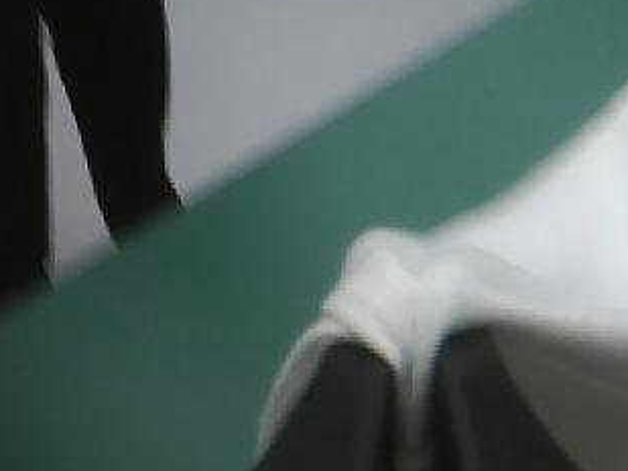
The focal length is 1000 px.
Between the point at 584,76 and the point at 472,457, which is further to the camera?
the point at 584,76

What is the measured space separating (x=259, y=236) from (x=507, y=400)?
694mm

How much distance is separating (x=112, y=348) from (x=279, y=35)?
61.47 inches

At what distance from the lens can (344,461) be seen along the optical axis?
0.087 meters

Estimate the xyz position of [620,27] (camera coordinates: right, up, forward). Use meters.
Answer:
(0.272, 0.185, 0.862)

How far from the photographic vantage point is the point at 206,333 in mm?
739

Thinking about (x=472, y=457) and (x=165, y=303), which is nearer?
(x=472, y=457)

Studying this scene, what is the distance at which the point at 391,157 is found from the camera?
2.665ft

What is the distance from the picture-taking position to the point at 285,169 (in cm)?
82.9

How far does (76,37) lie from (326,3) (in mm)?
933

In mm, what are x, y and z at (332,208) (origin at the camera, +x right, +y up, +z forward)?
(14, 21, 790)

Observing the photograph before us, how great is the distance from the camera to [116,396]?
0.721m

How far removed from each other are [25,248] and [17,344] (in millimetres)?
902

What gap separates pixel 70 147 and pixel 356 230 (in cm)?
149.3

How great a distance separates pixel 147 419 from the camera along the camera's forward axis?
2.313 feet

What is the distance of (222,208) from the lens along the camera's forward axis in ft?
2.674

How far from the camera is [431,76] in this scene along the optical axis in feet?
2.848

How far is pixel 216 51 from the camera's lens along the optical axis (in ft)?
7.290

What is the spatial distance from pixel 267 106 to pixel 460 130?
1.283m

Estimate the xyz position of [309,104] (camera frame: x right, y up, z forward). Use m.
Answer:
(-0.009, 0.268, 2.049)
